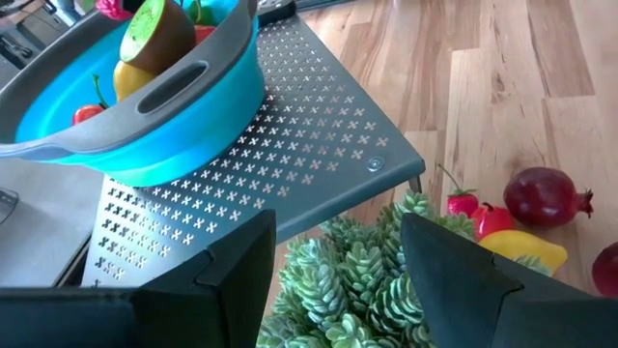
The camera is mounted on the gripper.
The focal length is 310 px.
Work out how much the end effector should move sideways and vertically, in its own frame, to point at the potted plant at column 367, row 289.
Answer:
Right by 0.6 in; down by 1.6 in
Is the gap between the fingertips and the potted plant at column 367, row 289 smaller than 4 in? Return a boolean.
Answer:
True
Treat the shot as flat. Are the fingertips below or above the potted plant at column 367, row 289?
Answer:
Above
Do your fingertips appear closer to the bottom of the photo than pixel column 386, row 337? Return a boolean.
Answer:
False
